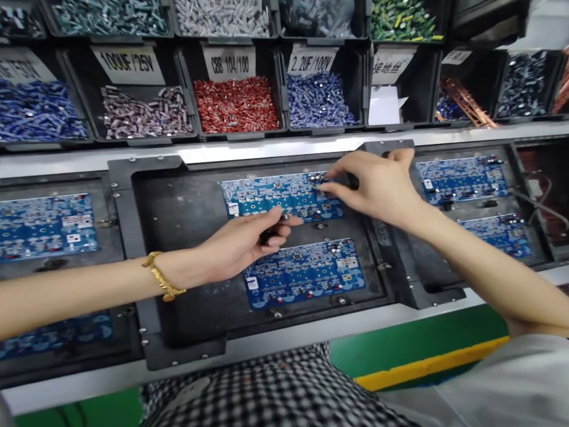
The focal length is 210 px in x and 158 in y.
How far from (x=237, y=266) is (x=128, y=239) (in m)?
0.12

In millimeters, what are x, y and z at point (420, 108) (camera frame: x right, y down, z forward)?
(219, -225, 378)

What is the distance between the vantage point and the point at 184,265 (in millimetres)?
172

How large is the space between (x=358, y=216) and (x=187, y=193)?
238 mm

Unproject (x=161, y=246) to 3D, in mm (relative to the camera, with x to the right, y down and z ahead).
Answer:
(-153, 56, 253)

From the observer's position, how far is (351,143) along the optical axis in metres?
0.34

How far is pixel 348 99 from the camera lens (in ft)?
1.12

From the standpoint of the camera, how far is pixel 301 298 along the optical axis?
272 mm

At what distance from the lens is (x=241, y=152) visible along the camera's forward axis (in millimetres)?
291

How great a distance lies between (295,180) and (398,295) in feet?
0.82

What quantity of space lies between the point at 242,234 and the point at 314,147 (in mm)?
212

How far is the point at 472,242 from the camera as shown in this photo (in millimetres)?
248

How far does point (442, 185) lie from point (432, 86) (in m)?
0.19

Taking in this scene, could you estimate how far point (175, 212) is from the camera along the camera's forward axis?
262 mm

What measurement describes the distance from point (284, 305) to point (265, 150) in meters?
0.28

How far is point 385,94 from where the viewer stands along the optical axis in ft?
1.74

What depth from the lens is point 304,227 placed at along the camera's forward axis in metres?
0.29

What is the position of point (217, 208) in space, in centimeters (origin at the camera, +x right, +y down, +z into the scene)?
(-8.8, -0.7, 27.4)
